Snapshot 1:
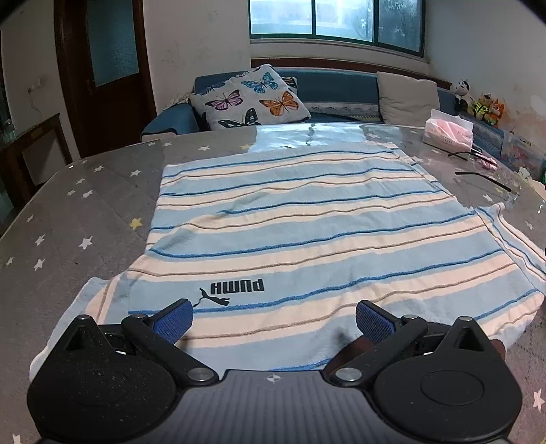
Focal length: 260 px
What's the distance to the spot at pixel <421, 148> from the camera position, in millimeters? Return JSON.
{"value_mm": 465}
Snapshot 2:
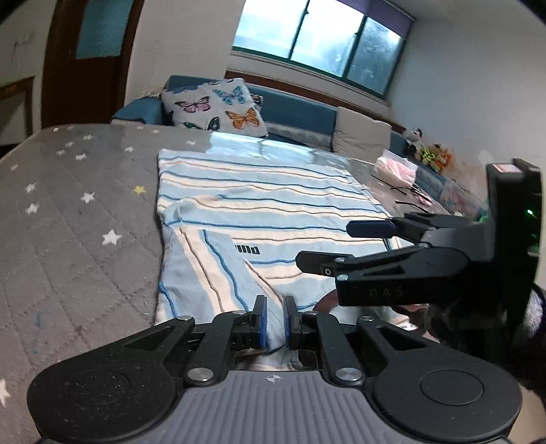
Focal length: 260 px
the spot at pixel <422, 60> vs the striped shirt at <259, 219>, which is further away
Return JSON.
{"value": "spot at pixel <422, 60>"}
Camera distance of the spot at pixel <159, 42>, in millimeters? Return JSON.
{"value_mm": 1342}
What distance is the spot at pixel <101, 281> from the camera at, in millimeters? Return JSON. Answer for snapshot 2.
{"value_mm": 192}
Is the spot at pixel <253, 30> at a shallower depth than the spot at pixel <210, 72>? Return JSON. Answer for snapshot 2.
{"value": false}
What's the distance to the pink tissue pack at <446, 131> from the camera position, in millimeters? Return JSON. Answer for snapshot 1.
{"value_mm": 443}
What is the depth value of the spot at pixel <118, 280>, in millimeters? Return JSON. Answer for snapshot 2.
{"value_mm": 201}
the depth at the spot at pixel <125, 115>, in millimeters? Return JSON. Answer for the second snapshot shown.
{"value_mm": 1008}
